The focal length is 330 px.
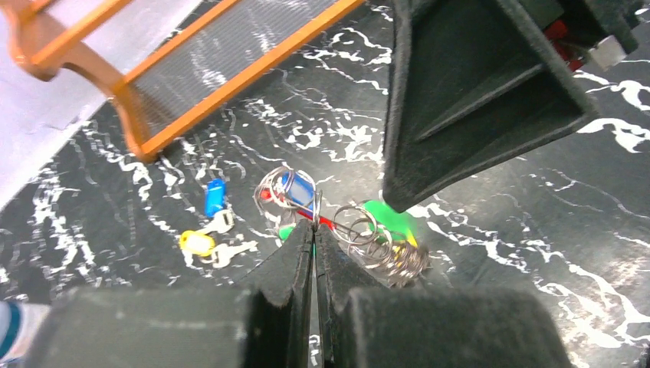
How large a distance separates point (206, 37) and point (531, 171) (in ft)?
1.551

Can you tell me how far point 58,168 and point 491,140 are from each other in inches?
24.91

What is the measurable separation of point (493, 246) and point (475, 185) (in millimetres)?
55

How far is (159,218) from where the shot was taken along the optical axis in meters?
0.410

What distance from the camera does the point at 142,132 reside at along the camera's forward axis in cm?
45.6

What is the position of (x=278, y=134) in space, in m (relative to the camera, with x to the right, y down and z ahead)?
(-0.048, -0.063, 0.397)

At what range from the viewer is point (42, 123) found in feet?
1.731

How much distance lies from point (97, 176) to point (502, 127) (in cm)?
53.6

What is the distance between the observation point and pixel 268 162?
0.385 meters

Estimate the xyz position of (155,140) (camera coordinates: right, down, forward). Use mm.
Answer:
(-215, -61, 434)

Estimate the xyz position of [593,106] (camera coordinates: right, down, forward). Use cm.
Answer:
(8.3, -2.4, 9.9)

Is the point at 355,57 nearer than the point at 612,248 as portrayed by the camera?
No

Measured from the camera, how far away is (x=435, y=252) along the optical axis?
0.285 meters

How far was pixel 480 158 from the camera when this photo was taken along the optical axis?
4.93 inches

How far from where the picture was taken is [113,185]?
1.523ft

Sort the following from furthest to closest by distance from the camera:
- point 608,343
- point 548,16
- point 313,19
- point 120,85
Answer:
point 120,85 > point 313,19 > point 608,343 > point 548,16

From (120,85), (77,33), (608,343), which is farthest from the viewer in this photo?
(120,85)

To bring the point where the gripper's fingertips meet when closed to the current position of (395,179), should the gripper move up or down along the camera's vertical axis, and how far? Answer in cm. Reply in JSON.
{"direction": "up", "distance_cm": 2.1}

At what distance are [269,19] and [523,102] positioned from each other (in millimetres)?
446

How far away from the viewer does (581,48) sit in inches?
4.24

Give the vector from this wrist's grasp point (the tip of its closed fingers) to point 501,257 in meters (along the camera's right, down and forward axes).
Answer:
(0.150, 0.039, 0.116)

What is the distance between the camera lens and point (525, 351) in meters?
0.029

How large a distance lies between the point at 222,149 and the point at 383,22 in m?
0.256

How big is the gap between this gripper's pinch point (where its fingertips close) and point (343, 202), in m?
0.186

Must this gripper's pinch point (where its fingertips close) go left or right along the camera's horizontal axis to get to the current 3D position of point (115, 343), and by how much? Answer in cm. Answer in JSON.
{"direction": "left", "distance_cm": 1.6}

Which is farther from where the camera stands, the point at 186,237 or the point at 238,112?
the point at 238,112

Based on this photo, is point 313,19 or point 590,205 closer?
point 590,205
